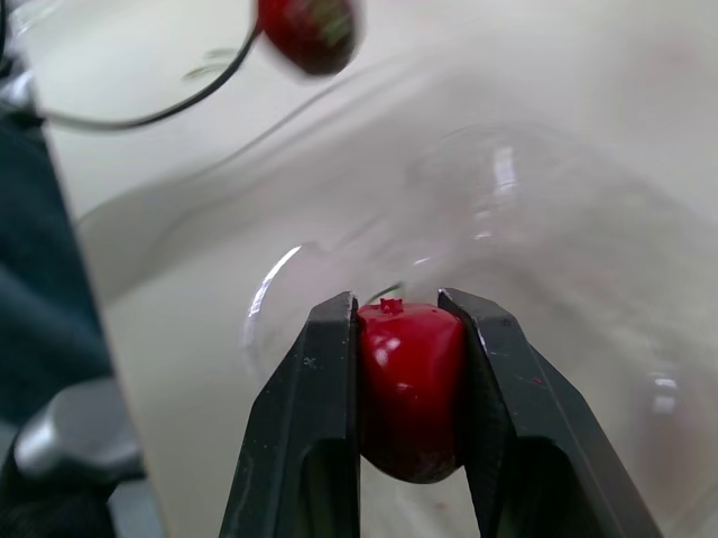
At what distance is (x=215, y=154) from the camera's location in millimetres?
329

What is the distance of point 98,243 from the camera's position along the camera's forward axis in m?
0.313

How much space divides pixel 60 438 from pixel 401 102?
39.5cm

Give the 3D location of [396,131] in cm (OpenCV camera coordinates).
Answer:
(2.6, -9.3, 29.7)

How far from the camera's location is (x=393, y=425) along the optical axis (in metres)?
0.071

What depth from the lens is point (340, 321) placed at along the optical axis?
7.7 cm

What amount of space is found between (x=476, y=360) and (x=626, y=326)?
16.6 cm

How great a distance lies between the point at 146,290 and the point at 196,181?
0.292 ft

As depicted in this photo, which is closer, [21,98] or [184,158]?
[184,158]

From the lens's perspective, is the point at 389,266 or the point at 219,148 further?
the point at 219,148

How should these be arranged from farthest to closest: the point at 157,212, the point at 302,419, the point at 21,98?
the point at 21,98, the point at 157,212, the point at 302,419

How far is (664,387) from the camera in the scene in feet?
0.606

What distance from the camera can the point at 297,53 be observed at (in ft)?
0.368

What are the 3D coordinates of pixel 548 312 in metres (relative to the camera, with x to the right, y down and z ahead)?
(0.093, 0.021, 0.214)

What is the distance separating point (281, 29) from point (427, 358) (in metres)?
0.088

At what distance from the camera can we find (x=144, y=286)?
284 mm

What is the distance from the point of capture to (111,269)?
29.8cm
